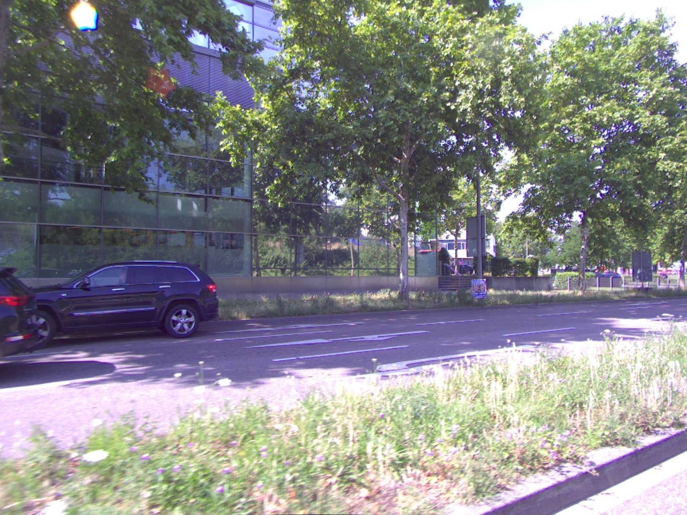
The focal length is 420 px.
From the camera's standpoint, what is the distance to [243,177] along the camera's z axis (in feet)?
94.2

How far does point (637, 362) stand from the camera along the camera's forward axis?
4999 mm

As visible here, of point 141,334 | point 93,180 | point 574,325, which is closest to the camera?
point 141,334

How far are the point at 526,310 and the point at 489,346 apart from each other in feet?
30.0

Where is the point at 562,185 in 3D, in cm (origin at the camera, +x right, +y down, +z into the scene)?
(1225, -392, 2450)

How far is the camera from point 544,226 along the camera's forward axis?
30094 mm

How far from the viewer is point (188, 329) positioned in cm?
989

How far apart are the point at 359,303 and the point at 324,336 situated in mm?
6665

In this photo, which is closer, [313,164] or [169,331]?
[169,331]

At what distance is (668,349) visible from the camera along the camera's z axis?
6170 millimetres

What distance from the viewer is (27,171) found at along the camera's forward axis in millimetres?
22867

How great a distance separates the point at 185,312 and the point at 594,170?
22.7 meters

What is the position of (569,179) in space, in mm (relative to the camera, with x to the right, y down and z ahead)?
(11191, -3734, 21678)

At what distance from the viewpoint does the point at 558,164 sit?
2183cm

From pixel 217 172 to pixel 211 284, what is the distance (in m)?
24.0

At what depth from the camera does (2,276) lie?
544 centimetres

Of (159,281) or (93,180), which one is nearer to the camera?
(159,281)

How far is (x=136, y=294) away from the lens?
916cm

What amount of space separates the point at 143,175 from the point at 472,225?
50.2 ft

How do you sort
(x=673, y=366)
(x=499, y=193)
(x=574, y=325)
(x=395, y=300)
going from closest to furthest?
(x=673, y=366) < (x=574, y=325) < (x=395, y=300) < (x=499, y=193)

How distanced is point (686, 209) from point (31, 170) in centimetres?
4453

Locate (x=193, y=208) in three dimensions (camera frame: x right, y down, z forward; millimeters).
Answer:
(-11745, -3652, 32386)
